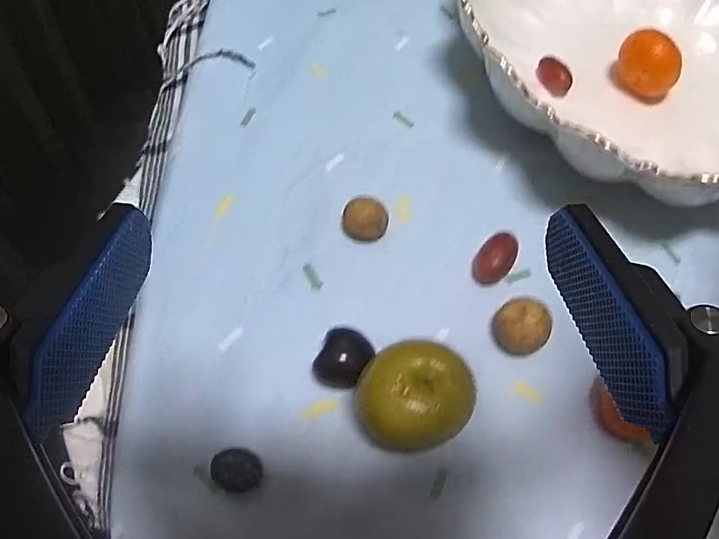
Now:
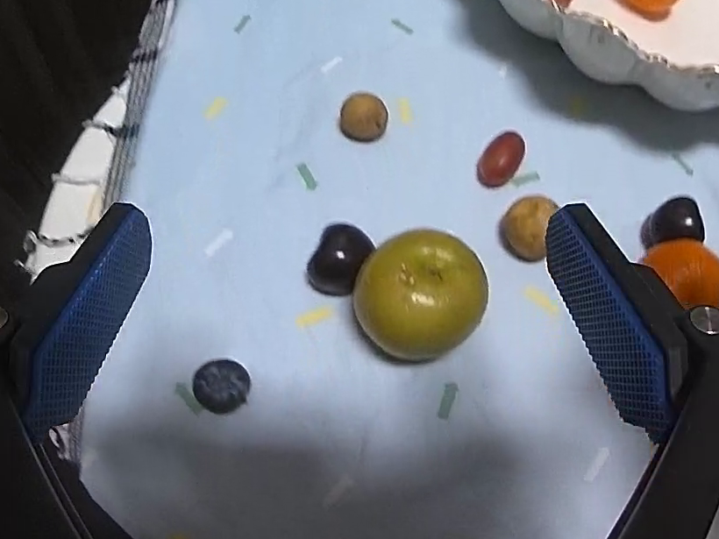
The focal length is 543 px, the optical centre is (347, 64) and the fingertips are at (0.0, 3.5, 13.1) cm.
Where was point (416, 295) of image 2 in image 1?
[410, 403]
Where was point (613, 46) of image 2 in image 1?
[605, 158]
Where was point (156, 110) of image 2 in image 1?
[167, 207]
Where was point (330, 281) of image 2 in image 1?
[333, 380]
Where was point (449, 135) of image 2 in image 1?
[445, 234]
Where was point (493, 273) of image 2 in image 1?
[481, 377]
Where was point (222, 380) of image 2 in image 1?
[237, 467]
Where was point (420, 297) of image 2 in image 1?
[414, 404]
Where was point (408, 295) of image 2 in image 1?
[403, 404]
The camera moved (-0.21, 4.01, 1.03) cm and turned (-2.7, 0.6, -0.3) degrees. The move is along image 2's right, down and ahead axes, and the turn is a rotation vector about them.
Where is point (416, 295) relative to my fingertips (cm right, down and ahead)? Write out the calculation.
Match in image 1: (410, 403)
Lens distortion: too large to triangulate
Estimated depth ≈ 16.4 cm
Right of the camera ≈ 2.2 cm
Down from the camera ≈ 7.5 cm
Offset = (right, down, depth) − fingertips = (2.2, 7.5, 16.4) − (0.0, 3.5, 13.1) = (2.2, 4.0, 3.3) cm
Would closing now pinch that exact spot? no
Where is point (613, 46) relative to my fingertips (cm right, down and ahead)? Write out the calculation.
Match in image 1: (605, 158)
Lens distortion: too large to triangulate
Estimated depth ≈ 21.9 cm
Right of the camera ≈ 11.7 cm
Down from the camera ≈ -0.8 cm
Offset = (right, down, depth) − fingertips = (11.7, -0.8, 21.9) − (0.0, 3.5, 13.1) = (11.7, -4.3, 8.8) cm
Would closing now pinch that exact spot? no
